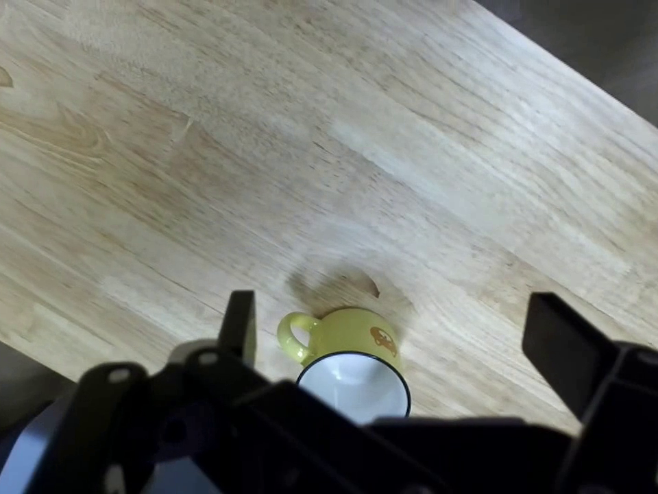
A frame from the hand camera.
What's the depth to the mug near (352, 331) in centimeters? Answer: about 42.4 centimetres
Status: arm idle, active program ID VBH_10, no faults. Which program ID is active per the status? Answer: The active program ID is VBH_10.
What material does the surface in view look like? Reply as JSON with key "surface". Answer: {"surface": "light wood"}
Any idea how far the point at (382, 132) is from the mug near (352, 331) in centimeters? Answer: about 16.7 centimetres
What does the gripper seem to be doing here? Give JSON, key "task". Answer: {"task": "reaching for or handling the yellow mug"}
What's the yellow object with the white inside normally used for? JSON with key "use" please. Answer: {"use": "holding drinks"}
